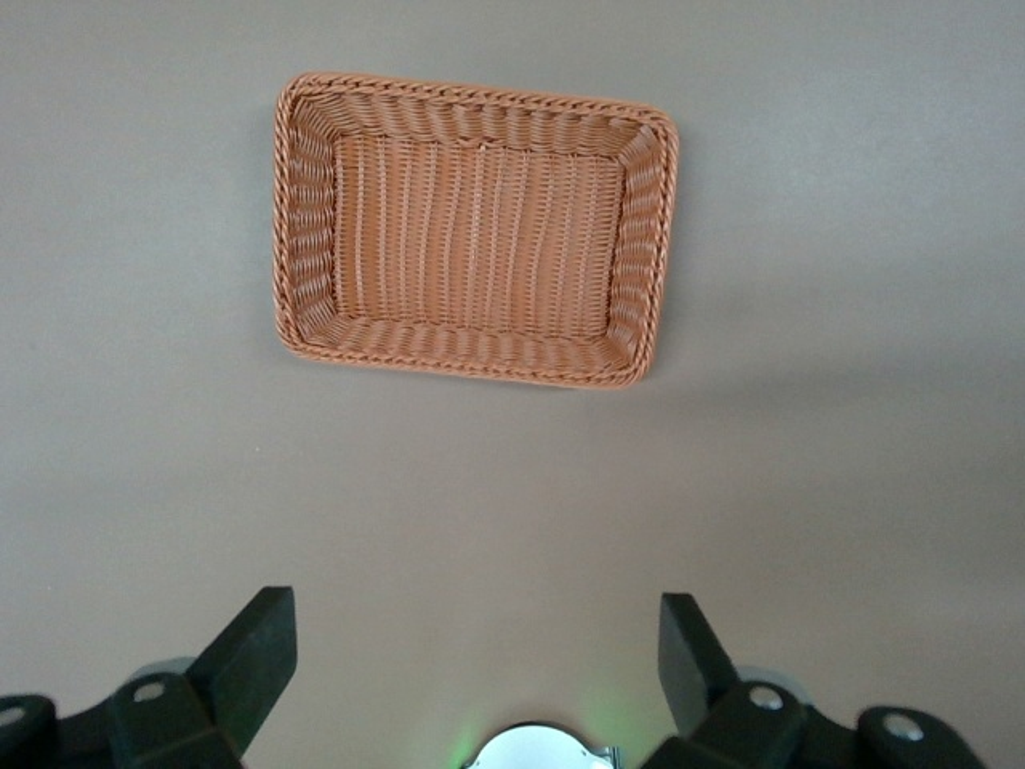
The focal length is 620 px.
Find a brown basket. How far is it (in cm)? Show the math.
Pixel: (468, 231)
Edges: (274, 211), (666, 250)
Size in the image = √((666 − 274)² + (250 − 211)²) = 394 px
Real size ≈ 34.5 cm
Distance = focal length × real size / size in the image = 620 × 34.5 / 394 = 54.3 cm
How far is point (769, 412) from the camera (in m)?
0.638
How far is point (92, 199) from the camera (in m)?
0.598
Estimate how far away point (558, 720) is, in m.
0.721
